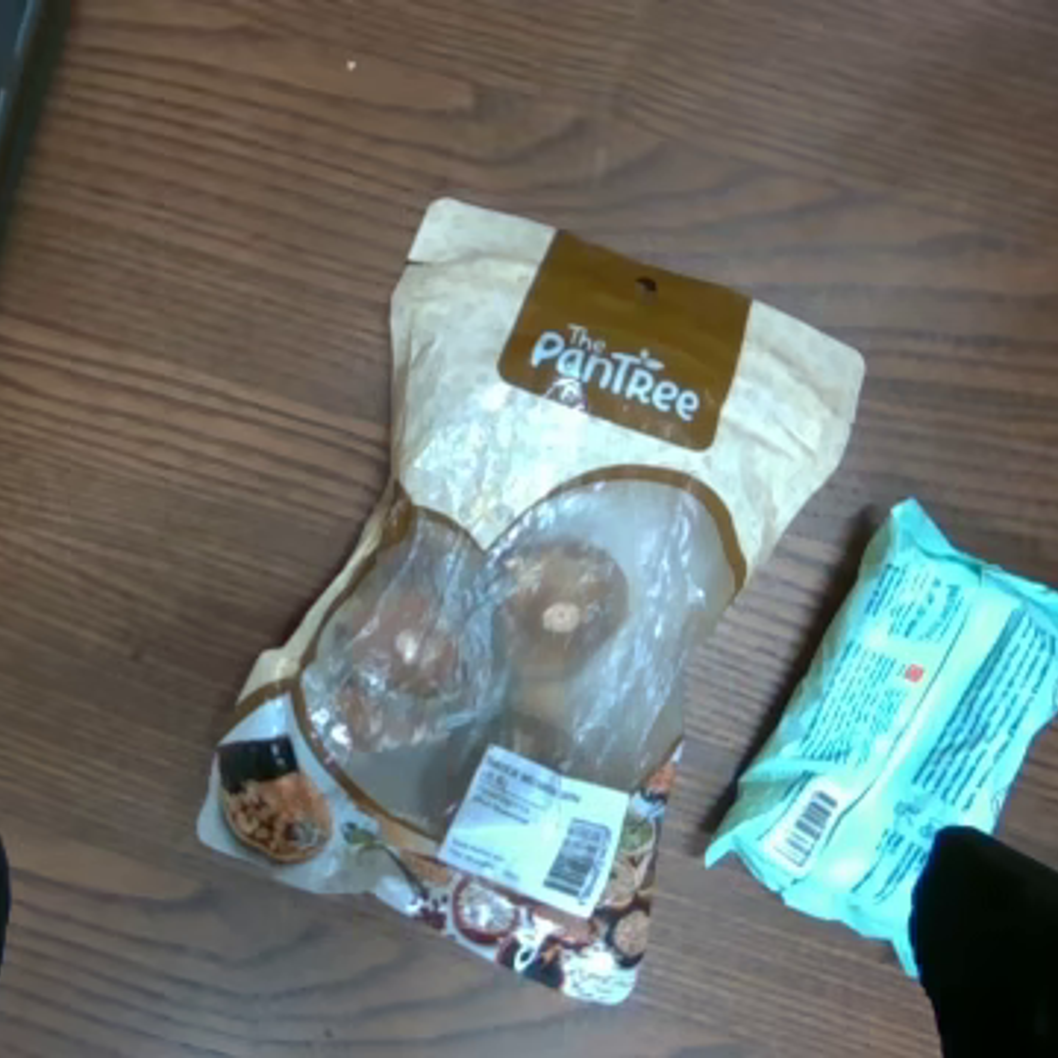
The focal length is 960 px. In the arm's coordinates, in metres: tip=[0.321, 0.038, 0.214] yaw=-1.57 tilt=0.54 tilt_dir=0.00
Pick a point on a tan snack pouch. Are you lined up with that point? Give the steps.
Tan snack pouch: at (442, 762)
Going straight down, the gripper lands at: (447, 697)
Gap right in the picture ≈ -0.001 m
Gap up in the picture ≈ -0.019 m
Picture right, in the arm's axes = (cos(yaw), sin(yaw)) = (cos(-1.57), sin(-1.57)) = (0.001, -1.000)
Picture up, in the arm's axes = (-sin(yaw), cos(yaw)) = (1.000, 0.001)
Move = gap right * picture right + gap up * picture up = -0.001 * (0.001, -1.000) + (-0.019) * (1.000, 0.001) = (-0.019, 0.001) m
Goal = tip + move = (0.321, 0.038) + (-0.019, 0.001) = (0.302, 0.039) m
Length of the move = sqrt((-0.019)^2 + 0.001^2) = 0.019 m
Lined up (within 0.02 m)? 0.019 < 0.02, so yes
